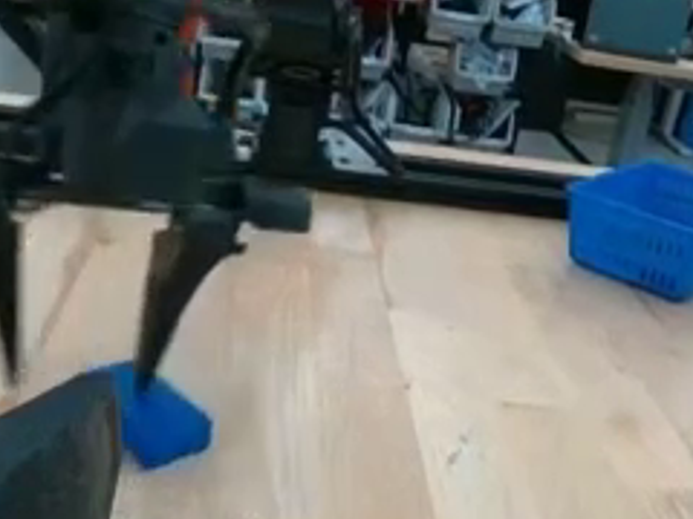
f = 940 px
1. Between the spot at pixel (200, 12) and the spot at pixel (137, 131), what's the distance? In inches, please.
About 3.2 in.
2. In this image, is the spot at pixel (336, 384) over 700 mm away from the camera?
No.
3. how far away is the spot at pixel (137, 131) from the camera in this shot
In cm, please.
Its depth is about 33.7 cm.
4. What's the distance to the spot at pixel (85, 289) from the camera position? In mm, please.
Its depth is about 539 mm.
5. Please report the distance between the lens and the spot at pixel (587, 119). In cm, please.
Around 354.5 cm.
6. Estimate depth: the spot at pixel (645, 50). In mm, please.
Somewhere near 2075 mm.
